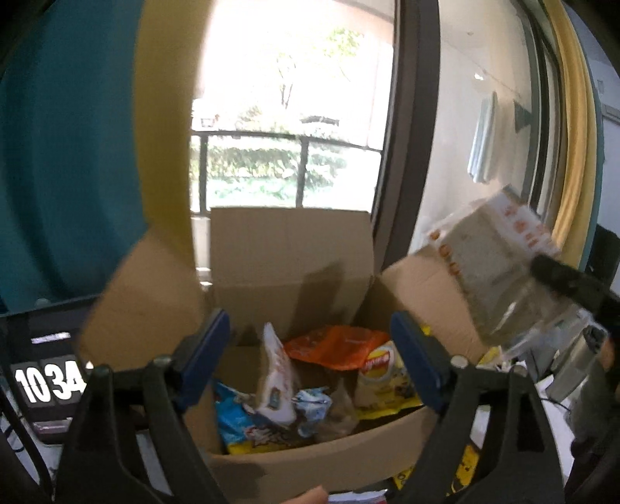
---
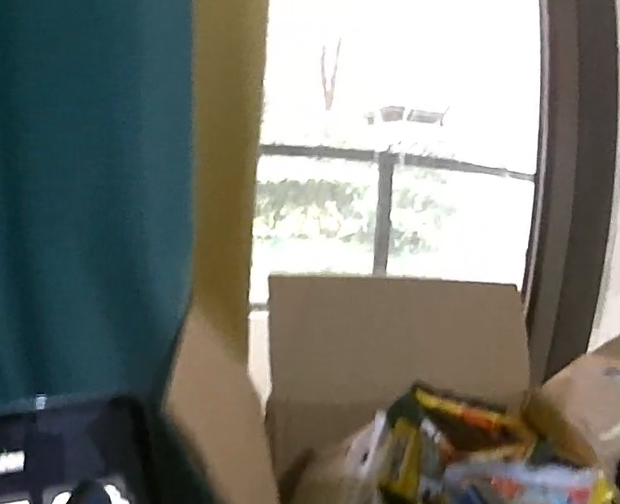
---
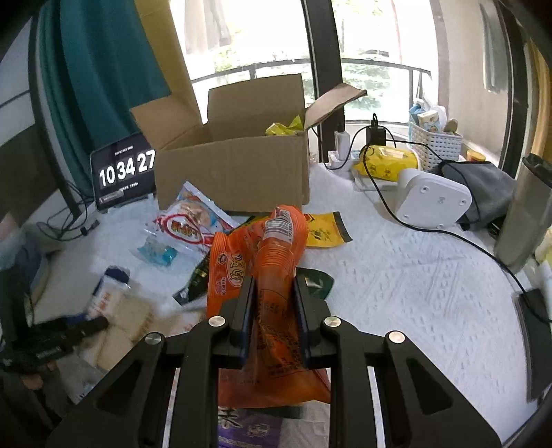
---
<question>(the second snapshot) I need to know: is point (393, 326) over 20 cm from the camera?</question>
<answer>Yes.</answer>
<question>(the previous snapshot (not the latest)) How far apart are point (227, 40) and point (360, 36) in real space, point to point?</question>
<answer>177.4 cm.</answer>
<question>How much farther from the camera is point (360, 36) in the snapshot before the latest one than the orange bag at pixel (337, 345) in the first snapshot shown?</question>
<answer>156.0 cm.</answer>
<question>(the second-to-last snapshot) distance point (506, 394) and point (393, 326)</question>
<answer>13.1 cm.</answer>
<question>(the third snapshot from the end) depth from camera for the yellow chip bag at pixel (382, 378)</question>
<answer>23.7 cm.</answer>
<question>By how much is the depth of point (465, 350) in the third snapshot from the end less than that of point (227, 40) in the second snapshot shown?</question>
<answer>6.5 cm.</answer>
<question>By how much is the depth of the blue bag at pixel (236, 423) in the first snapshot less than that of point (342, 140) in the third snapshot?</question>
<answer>22.1 cm.</answer>
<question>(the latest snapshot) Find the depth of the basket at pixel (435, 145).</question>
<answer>30.0 cm.</answer>
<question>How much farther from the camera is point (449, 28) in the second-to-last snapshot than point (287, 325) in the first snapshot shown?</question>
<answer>160.5 cm.</answer>
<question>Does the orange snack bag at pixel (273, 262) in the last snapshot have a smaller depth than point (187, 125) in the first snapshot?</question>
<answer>Yes.</answer>
